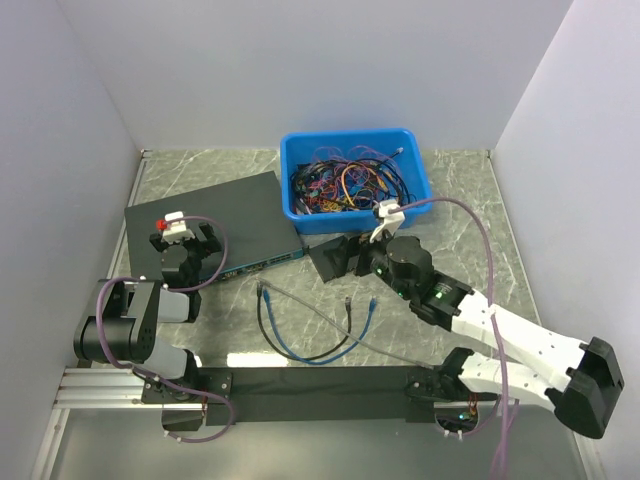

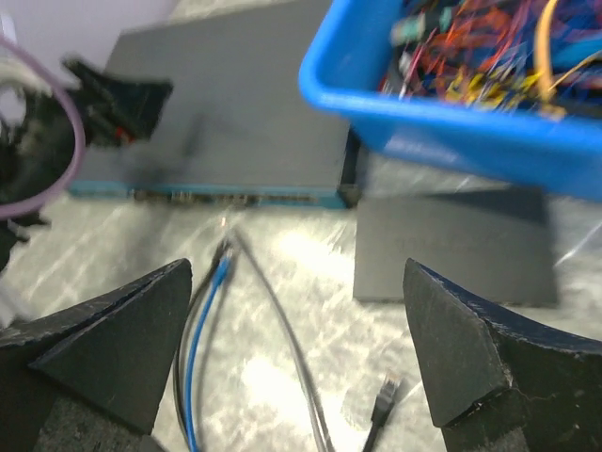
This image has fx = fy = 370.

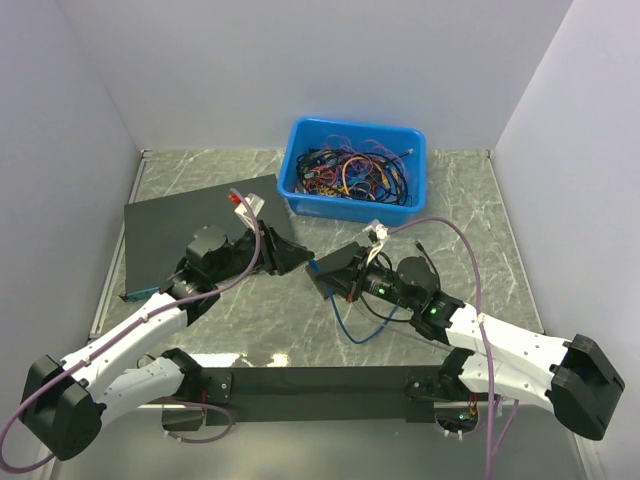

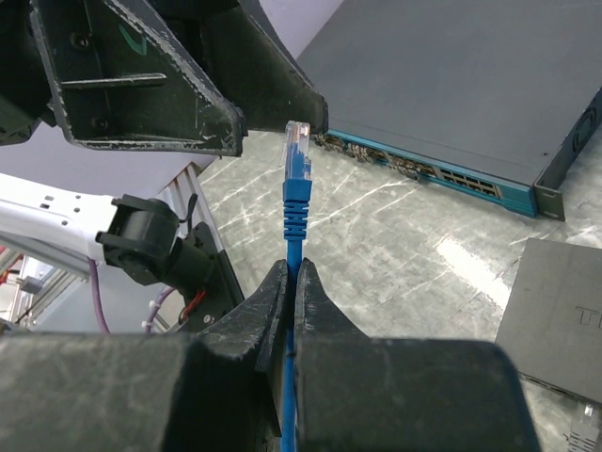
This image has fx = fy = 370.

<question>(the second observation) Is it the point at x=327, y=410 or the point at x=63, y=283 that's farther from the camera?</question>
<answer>the point at x=63, y=283</answer>
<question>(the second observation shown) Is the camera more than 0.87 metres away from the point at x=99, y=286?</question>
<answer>no</answer>
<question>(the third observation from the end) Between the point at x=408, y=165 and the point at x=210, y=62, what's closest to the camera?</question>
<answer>the point at x=408, y=165</answer>
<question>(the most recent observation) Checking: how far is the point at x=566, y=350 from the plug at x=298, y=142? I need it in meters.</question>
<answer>0.225 metres</answer>
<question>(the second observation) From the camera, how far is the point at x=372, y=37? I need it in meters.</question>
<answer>0.368 metres</answer>
